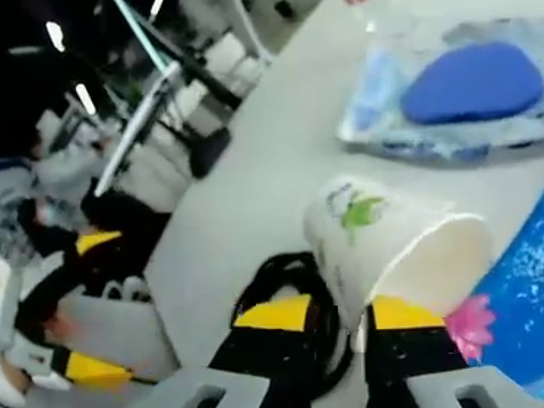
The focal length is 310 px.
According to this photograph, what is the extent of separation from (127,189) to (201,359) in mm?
1732

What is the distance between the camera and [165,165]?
1.763 metres

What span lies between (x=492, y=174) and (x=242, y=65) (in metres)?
1.891

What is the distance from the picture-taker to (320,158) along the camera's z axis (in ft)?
0.916

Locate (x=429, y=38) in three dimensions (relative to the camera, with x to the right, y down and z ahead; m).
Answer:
(0.136, -0.145, 0.220)

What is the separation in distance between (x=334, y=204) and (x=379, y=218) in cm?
3.6

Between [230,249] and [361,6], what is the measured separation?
281mm

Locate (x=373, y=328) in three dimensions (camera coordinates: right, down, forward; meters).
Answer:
(0.029, 0.039, 0.087)

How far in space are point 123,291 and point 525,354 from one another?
1.209 metres

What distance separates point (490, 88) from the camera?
150mm

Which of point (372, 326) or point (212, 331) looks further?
point (212, 331)

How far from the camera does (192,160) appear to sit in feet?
1.706

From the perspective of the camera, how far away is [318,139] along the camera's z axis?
0.980 ft

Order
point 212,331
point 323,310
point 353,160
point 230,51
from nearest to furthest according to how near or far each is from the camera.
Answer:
1. point 323,310
2. point 353,160
3. point 212,331
4. point 230,51

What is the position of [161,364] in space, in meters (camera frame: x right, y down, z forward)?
(-0.134, 0.187, 0.309)

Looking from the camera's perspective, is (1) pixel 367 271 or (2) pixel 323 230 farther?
(2) pixel 323 230

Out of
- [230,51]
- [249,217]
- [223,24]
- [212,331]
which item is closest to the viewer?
[212,331]

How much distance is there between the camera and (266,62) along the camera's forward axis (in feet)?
4.635

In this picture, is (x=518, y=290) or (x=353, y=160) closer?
(x=518, y=290)

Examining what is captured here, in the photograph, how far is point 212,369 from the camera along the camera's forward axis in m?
0.071

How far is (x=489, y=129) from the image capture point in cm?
14.5

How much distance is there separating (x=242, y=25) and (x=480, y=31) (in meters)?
1.528

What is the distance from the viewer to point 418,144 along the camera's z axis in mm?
186
